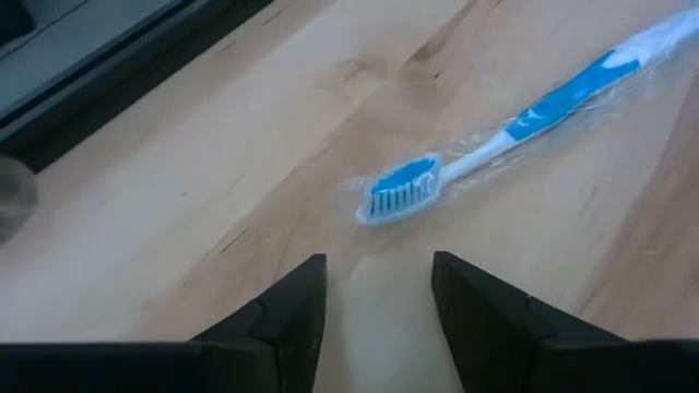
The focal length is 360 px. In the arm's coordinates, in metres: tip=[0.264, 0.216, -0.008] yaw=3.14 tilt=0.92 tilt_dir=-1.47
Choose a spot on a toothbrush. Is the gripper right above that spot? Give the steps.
Toothbrush: pixel (406, 187)
Spot straight below the gripper: (385, 269)
Offset right in the image ≈ 0.009 m
Offset up in the image ≈ 0.023 m
Image right, in the arm's axes = (cos(yaw), sin(yaw)) = (cos(3.14), sin(3.14)) = (-1.000, 0.002)
Image up, in the arm's axes = (-sin(yaw), cos(yaw)) = (-0.002, -1.000)
Move = offset right * image right + offset up * image up = 0.009 * (-1.000, 0.002) + 0.023 * (-0.002, -1.000) = (-0.009, -0.023) m
Target = tip + move = (0.264, 0.216) + (-0.009, -0.023) = (0.255, 0.193) m
Distance to move = sqrt((-0.009)^2 + (-0.023)^2) = 0.025 m
Lined up (within 0.02 m)? 0.025 >= 0.02, so no
